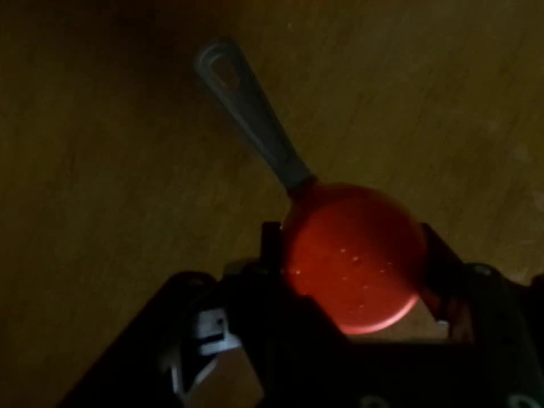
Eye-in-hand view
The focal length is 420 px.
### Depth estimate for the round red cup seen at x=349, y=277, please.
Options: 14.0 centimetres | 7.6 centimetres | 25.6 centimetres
14.0 centimetres

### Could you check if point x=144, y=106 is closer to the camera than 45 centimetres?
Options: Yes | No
Yes

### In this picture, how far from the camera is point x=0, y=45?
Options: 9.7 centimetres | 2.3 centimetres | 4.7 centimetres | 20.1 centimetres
20.1 centimetres

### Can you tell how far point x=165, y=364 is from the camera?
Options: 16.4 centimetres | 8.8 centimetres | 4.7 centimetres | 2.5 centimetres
8.8 centimetres

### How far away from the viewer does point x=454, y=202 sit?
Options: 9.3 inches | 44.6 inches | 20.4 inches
9.3 inches

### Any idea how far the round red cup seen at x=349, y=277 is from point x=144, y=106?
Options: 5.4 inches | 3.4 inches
5.4 inches

